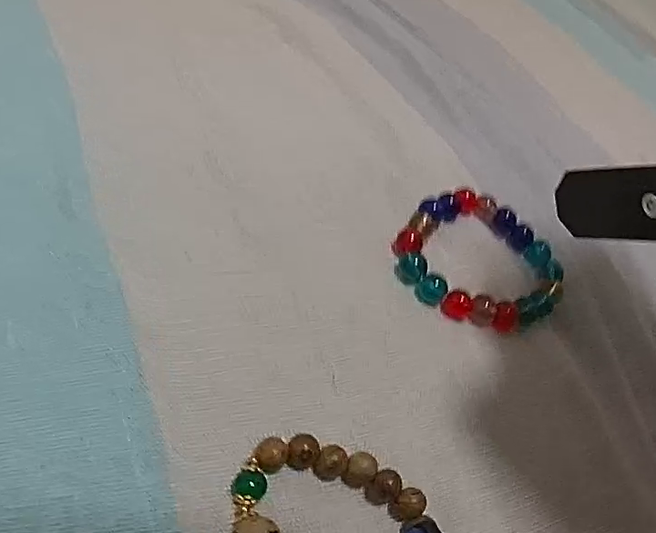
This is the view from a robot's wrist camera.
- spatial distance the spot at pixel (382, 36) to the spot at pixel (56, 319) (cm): 24.5
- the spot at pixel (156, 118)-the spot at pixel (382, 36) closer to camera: spot at pixel (156, 118)
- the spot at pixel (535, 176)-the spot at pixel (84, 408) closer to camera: spot at pixel (84, 408)
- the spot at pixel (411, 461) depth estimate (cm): 14.6
